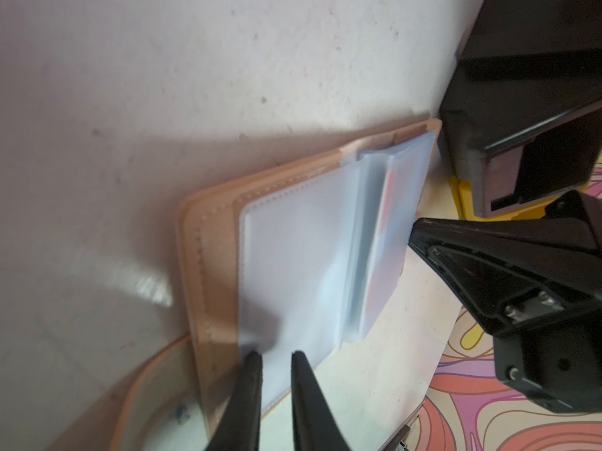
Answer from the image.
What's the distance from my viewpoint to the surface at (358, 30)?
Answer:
8.3 centimetres
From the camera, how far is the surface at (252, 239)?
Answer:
6.9 centimetres
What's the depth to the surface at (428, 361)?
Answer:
54.4 centimetres
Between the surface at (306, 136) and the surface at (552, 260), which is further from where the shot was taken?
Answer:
the surface at (552, 260)
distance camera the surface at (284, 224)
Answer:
7.7 centimetres
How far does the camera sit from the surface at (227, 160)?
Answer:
6.3 centimetres
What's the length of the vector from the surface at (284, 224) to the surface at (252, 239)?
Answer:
1.1 centimetres
